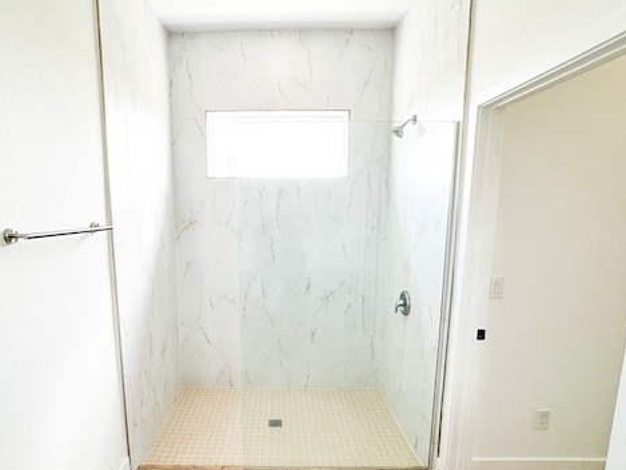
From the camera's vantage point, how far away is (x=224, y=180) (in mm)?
2760

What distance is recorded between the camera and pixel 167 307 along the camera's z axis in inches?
98.1

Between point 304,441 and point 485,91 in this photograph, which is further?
point 304,441

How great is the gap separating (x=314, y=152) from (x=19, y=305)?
7.49 feet

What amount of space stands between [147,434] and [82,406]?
85 centimetres

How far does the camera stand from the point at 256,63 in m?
2.71

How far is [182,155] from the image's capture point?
8.85ft

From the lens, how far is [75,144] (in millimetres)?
1341

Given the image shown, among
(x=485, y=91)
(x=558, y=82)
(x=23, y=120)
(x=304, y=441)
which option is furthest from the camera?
(x=304, y=441)

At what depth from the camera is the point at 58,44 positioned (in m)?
1.25

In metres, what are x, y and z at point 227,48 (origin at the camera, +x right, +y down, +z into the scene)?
(-0.66, -1.38, 2.67)

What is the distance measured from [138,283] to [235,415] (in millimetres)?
1271

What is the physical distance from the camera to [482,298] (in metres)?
1.81

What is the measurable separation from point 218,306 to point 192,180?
41.1 inches

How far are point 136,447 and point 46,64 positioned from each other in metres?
1.94

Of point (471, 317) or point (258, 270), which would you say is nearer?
point (471, 317)

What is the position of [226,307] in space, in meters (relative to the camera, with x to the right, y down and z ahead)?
(-0.74, 0.62, 2.81)

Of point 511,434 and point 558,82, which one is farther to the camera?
point 511,434

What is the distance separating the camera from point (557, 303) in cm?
191

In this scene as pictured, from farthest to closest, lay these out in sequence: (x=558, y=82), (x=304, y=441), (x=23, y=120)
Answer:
(x=304, y=441) → (x=558, y=82) → (x=23, y=120)

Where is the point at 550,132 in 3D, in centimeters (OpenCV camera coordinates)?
(108, -46, 183)

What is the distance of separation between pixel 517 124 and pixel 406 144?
29.3 inches

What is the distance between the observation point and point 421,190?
224 cm
